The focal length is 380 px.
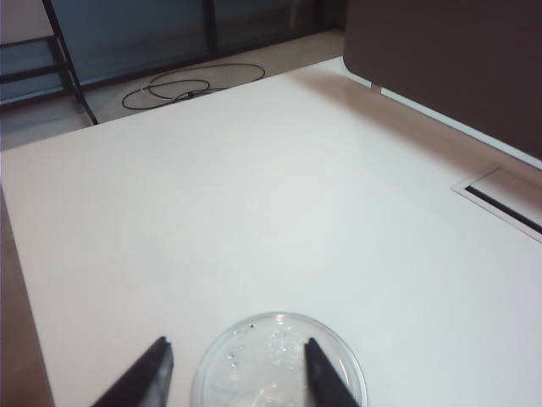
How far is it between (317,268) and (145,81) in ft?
8.129

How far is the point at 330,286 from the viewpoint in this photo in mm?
440

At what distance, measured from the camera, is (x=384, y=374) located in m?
0.363

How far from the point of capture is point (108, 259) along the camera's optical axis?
1.558 feet

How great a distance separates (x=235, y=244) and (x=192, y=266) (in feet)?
0.199

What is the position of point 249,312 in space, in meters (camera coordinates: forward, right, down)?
(0.414, -0.028, 0.118)

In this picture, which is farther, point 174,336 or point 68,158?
point 68,158

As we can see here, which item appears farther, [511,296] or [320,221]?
[320,221]

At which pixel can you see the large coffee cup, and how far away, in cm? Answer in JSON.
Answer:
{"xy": [280, 361], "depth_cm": 21.9}

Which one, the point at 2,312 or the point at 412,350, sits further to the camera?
the point at 2,312

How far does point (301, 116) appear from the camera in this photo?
29.57 inches

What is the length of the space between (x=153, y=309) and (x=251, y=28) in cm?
297.8

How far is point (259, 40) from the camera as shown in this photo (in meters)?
3.051

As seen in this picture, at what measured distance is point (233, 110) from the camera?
0.773 meters

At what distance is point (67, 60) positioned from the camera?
2103mm

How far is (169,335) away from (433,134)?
556mm

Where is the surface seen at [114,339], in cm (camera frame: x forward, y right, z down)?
(39.1, -16.3, 13.9)

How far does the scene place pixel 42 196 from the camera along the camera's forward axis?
570 millimetres
